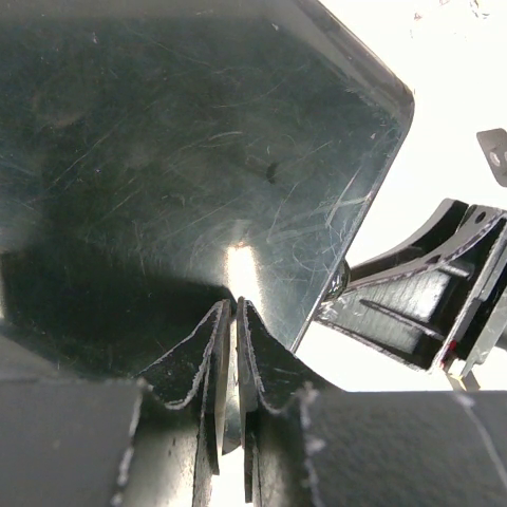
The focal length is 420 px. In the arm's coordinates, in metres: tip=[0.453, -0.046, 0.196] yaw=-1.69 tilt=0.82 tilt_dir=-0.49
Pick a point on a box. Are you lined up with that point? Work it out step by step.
Box: pixel (123, 138)
Where the gripper would land if it went straight down: (226, 305)
Gap right in the picture ~ -0.034 m
Gap up in the picture ~ 0.058 m
Picture right, in the arm's axes = (cos(yaw), sin(yaw)) = (cos(-1.69), sin(-1.69)) = (-0.119, -0.993)
Picture up, in the arm's axes = (-sin(yaw), cos(yaw)) = (0.993, -0.119)
Move = gap right * picture right + gap up * picture up = -0.034 * (-0.119, -0.993) + 0.058 * (0.993, -0.119) = (0.062, 0.027) m
Target = tip + move = (0.453, -0.046) + (0.062, 0.027) = (0.515, -0.019) m
Length of the move = sqrt(0.062**2 + 0.027**2) = 0.068 m
Lined up (within 0.02 m)? 0.068 >= 0.02, so no
